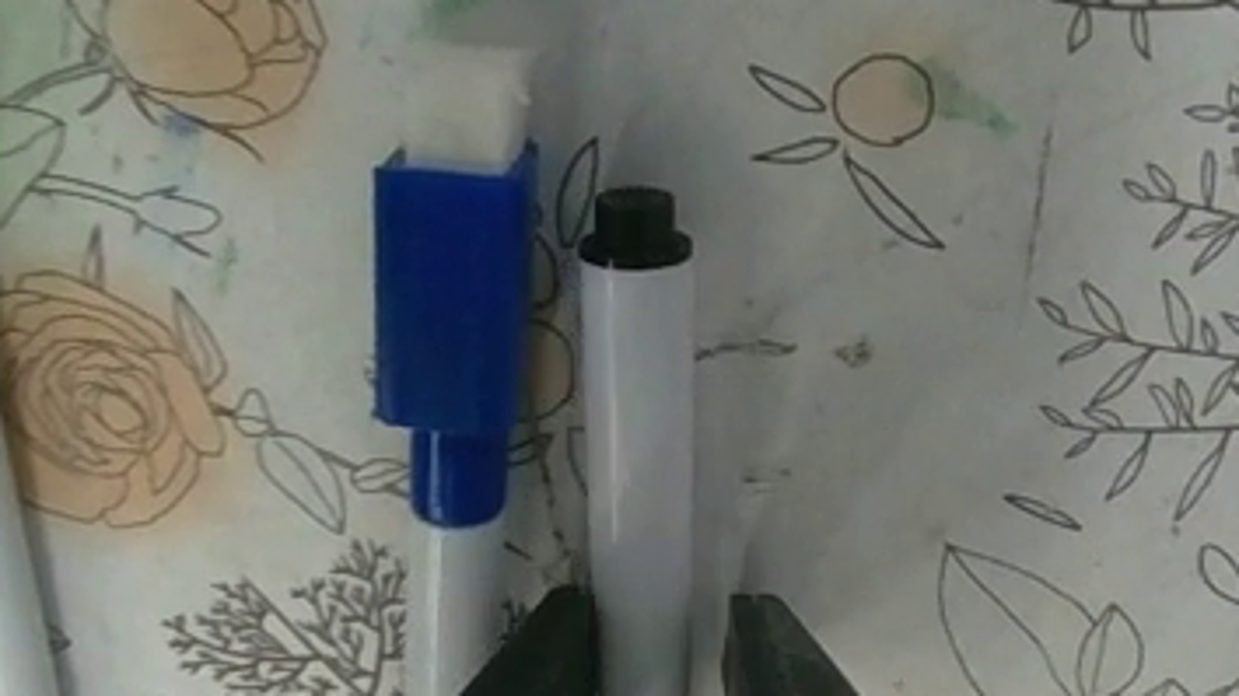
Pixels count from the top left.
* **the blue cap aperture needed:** 1.2 cm
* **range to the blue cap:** 12.2 cm
